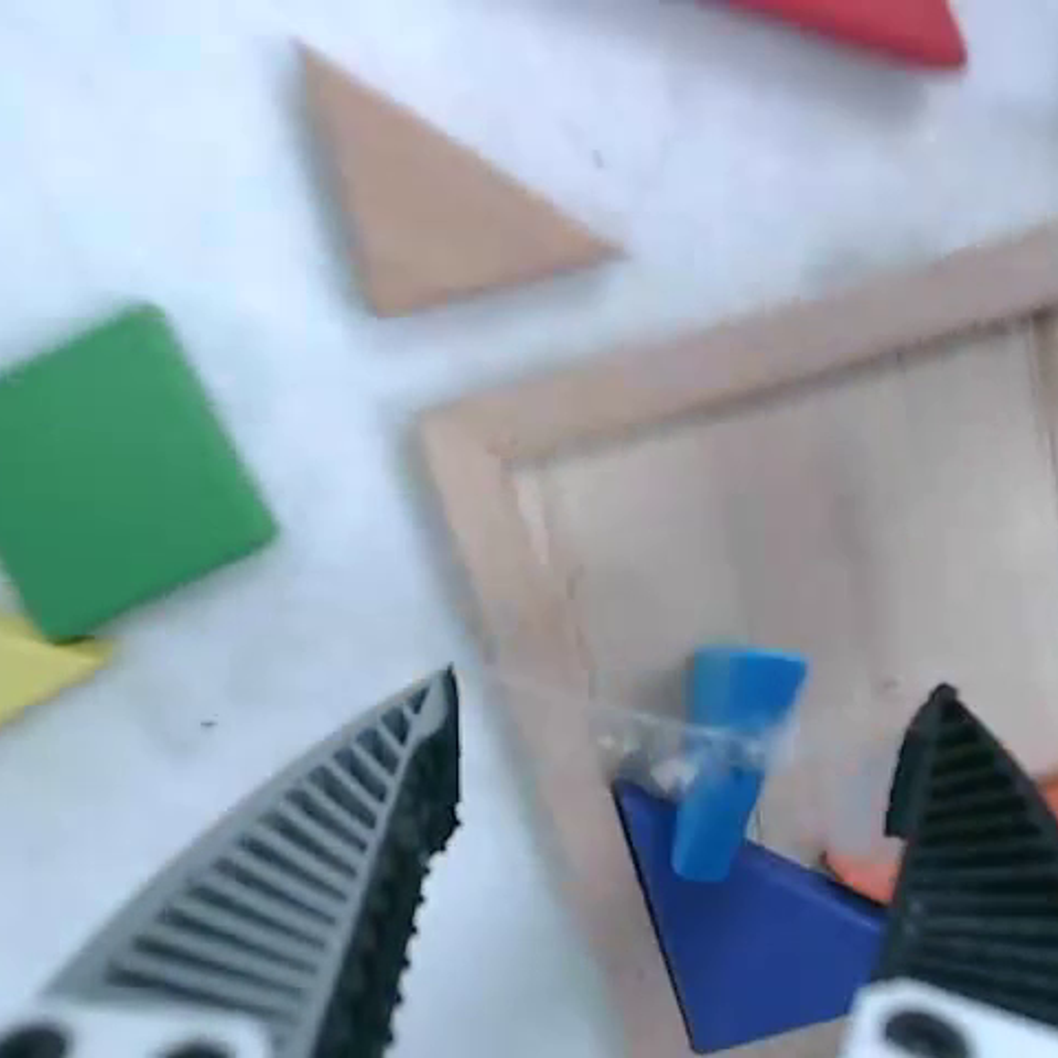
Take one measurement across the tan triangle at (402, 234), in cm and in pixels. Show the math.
Real size ~ 2.3 cm
Endpoints: (364, 294), (461, 146)
Size in pixels = sqrt((461 - 364)**2 + (294 - 146)**2) = 177 px
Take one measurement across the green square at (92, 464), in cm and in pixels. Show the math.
Real size ~ 3.5 cm
Endpoints: (38, 358), (159, 593)
Size in pixels = sqrt((159 - 38)**2 + (593 - 358)**2) = 264 px
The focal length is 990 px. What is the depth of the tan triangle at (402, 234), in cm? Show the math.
Distance from the camera = focal length * real size / size in pixels = 990 * 2.3 / 177 = 12.9 cm
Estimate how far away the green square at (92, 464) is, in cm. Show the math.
Distance from the camera = focal length * real size / size in pixels = 990 * 3.5 / 264 = 13.1 cm
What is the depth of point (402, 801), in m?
0.103
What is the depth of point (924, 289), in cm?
13.7
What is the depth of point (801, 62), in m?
0.133
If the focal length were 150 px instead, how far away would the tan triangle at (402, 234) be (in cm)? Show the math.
Distance from the camera = focal length * real size / size in pixels = 150 * 2.3 / 177 = 1.9 cm
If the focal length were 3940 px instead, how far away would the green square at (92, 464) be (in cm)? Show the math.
Distance from the camera = focal length * real size / size in pixels = 3940 * 3.5 / 264 = 52.2 cm
